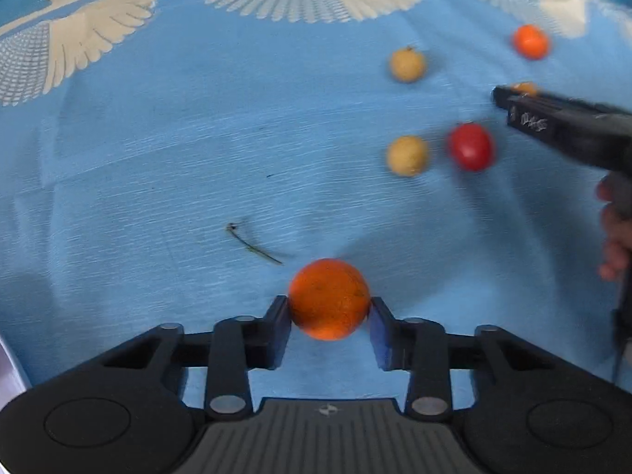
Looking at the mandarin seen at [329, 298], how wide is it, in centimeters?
3.3 centimeters
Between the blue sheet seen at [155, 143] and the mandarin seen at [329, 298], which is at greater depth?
the blue sheet
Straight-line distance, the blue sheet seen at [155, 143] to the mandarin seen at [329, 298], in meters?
0.151 meters
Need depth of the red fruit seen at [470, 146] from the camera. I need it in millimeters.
197 millimeters
